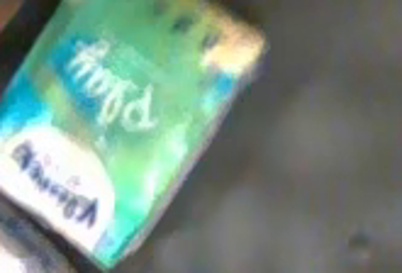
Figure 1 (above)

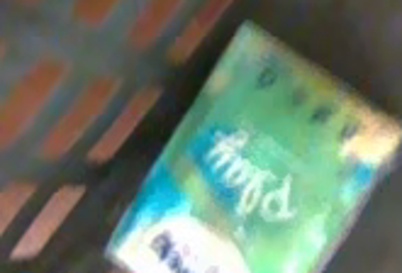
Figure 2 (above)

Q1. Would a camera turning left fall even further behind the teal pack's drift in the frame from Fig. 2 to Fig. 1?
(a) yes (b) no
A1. (b) no

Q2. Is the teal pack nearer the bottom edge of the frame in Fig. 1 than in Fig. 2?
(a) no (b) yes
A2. (a) no

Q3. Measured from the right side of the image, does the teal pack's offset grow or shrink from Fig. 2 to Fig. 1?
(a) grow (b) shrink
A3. (a) grow

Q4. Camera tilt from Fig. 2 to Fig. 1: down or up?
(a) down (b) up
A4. (a) down

